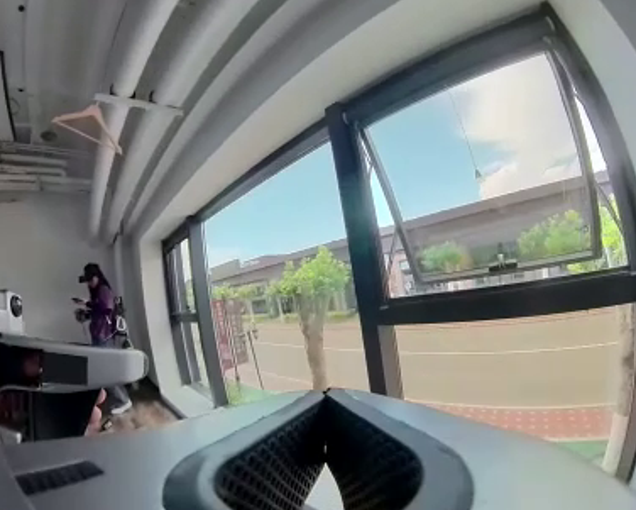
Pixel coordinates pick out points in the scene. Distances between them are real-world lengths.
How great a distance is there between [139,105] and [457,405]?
6.269ft

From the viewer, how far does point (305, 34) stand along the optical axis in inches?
30.70

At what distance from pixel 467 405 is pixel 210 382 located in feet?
6.457

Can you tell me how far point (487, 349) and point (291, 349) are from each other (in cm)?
106.2

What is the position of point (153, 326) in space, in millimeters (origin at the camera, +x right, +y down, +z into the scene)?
(-1788, 753, 2458)

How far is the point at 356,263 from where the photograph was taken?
3.212 feet

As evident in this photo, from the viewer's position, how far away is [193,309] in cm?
229.6

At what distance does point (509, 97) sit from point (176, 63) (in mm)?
1294

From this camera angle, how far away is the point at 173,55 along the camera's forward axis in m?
0.834

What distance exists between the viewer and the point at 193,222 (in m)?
2.122

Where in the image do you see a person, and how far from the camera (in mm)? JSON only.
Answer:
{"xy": [97, 304], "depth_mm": 2067}

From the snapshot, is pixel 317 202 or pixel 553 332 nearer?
pixel 553 332

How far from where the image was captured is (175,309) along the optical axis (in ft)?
8.465

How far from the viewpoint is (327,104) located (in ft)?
3.368

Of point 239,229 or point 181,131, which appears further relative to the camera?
point 239,229

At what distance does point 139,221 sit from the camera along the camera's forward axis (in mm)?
2436

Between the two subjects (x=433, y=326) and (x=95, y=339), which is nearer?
(x=433, y=326)

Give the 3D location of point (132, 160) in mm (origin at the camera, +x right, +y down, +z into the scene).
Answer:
(-1190, -614, 1408)
